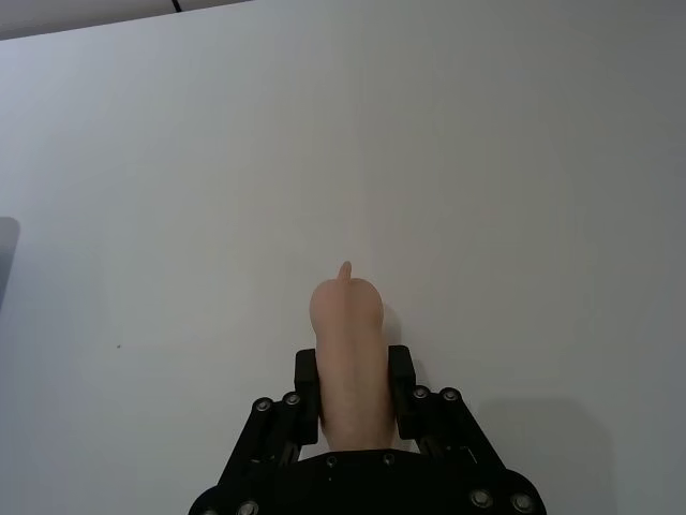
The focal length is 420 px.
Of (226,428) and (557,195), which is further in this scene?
(557,195)

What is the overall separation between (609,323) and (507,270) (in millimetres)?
50

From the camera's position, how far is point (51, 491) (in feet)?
0.603

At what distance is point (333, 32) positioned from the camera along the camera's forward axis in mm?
318

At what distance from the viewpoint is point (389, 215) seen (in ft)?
0.770

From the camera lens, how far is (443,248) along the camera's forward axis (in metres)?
0.222

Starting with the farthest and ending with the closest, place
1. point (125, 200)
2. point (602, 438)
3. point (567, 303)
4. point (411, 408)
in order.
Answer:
1. point (125, 200)
2. point (567, 303)
3. point (602, 438)
4. point (411, 408)

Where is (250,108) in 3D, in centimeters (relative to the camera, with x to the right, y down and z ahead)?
(-6.2, -10.2, 28.7)

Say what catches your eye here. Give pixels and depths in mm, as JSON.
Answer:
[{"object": "peach doll", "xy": [348, 354], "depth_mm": 160}]

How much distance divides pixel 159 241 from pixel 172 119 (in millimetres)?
99

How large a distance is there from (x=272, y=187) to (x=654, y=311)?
0.207 m

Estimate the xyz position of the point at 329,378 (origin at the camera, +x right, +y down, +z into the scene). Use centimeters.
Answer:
(-0.4, 4.5, 15.7)

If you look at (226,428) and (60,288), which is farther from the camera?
(60,288)

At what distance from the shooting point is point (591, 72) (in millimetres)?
273

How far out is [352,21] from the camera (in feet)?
1.059

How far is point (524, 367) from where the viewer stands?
0.189 metres

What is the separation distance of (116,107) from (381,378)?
0.274m

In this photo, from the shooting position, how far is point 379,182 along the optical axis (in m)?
0.246
